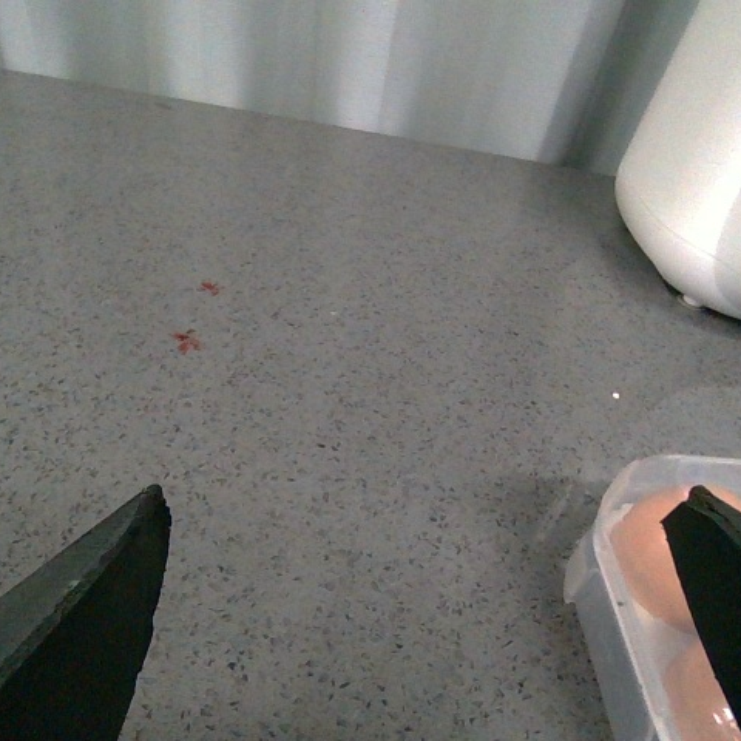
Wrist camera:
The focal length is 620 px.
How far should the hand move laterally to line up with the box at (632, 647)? 65 millimetres to the right
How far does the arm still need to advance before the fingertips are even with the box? 31 millimetres
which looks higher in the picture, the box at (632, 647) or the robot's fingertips the robot's fingertips
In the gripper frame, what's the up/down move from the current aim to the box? 79 millimetres down
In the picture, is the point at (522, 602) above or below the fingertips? below
